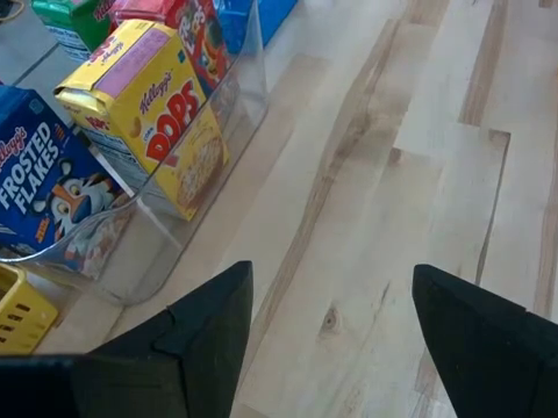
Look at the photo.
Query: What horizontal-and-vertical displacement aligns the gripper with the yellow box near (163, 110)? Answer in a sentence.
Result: The horizontal and vertical correction to target the yellow box near (163, 110) is 3.8 inches to the left and 1.4 inches up.
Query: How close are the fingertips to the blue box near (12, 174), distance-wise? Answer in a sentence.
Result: The distance separating the blue box near (12, 174) from the fingertips is 8.0 inches.
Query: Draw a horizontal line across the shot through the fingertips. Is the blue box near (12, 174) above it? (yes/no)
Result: Yes.
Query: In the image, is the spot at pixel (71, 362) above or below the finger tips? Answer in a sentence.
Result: The spot at pixel (71, 362) appears below the finger tips in the image.
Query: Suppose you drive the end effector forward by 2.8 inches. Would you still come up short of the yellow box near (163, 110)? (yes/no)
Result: Yes
